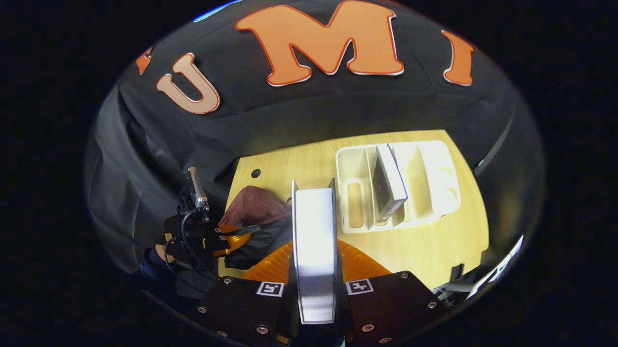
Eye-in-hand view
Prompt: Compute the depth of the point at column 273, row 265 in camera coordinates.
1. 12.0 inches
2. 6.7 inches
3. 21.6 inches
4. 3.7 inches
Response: 4. 3.7 inches

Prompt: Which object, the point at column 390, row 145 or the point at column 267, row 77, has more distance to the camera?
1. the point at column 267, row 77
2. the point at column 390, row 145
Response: 2. the point at column 390, row 145

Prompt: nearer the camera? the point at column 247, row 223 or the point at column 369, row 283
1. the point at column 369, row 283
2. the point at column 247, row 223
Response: 1. the point at column 369, row 283

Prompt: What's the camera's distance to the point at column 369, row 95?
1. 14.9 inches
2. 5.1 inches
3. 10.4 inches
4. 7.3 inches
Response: 1. 14.9 inches

